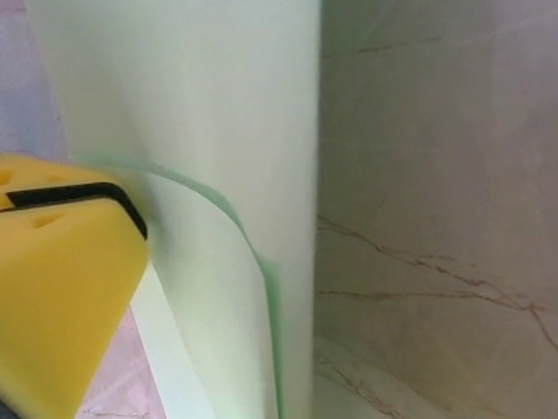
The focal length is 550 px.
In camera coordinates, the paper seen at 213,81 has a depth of 8.9 cm.
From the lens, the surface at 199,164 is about 10.0 cm away.
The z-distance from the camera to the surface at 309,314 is 9.8 cm.
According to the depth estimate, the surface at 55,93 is 12.4 cm from the camera.
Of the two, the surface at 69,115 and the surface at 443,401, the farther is the surface at 69,115.
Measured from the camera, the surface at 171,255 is 11.9 cm away.
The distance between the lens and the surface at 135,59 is 10.0 cm.
